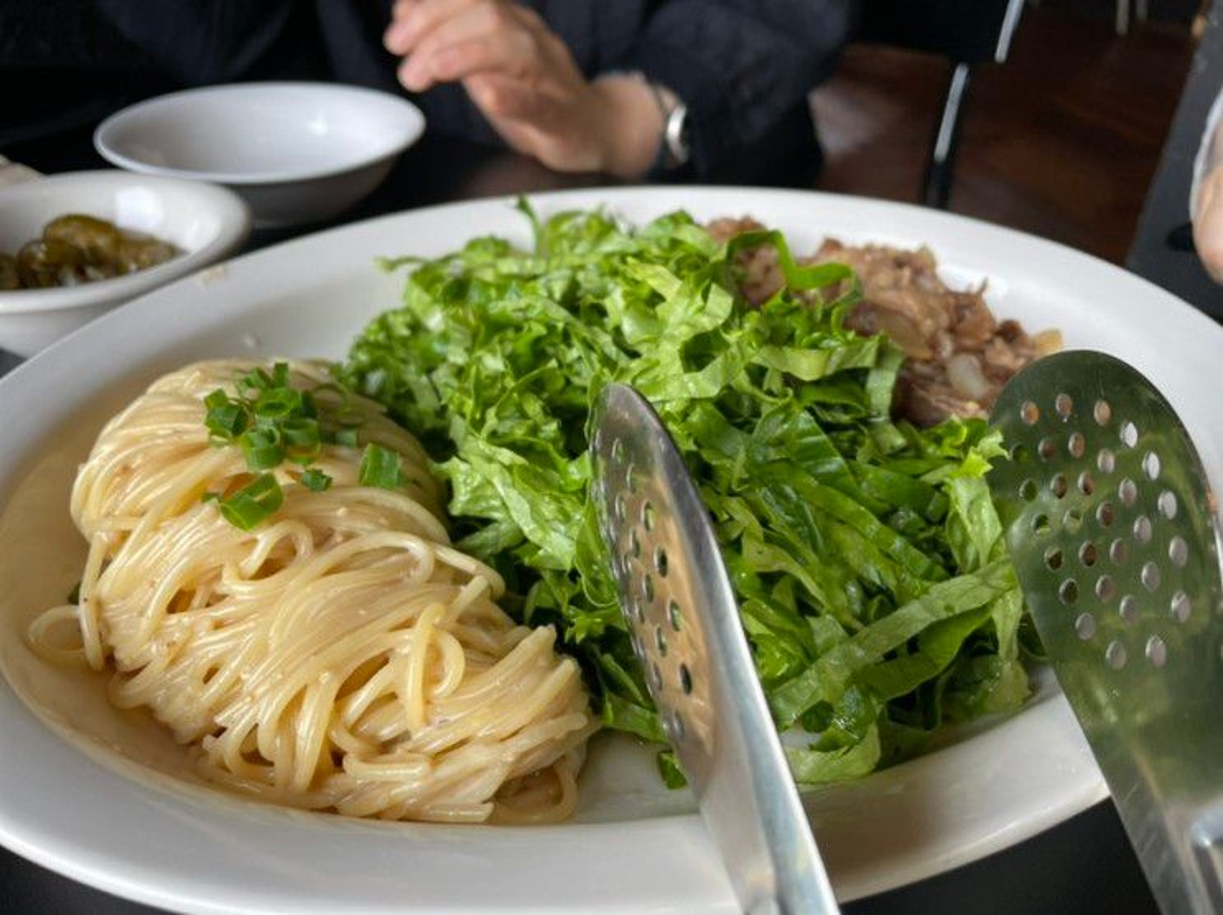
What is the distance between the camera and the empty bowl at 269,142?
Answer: The empty bowl at 269,142 sits about 66.0 centimetres away.
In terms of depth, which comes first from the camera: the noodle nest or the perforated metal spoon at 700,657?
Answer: The perforated metal spoon, it seems.
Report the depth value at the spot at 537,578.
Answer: Close to 42.3 centimetres.
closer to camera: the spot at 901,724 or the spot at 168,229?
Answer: The spot at 901,724.
